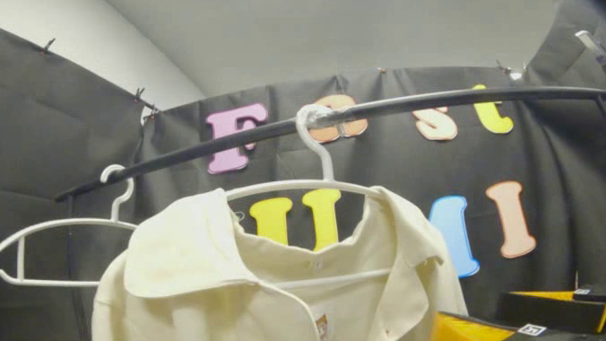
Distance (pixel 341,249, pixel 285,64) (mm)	2587
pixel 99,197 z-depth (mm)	893
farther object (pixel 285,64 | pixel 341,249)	pixel 285,64
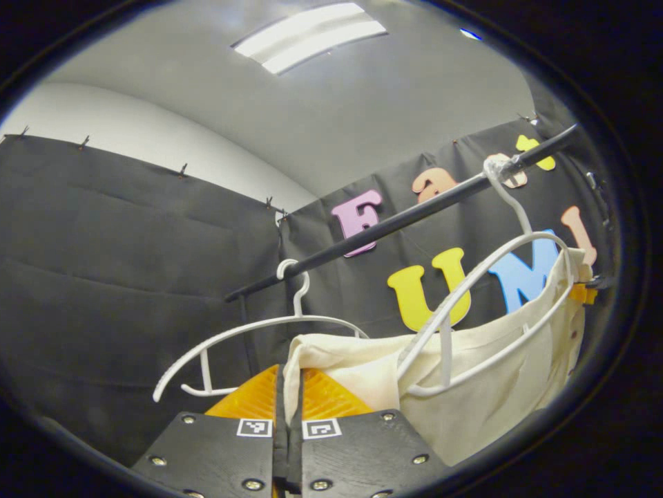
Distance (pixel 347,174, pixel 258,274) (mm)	2051
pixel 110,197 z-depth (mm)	523
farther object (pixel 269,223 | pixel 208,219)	pixel 269,223
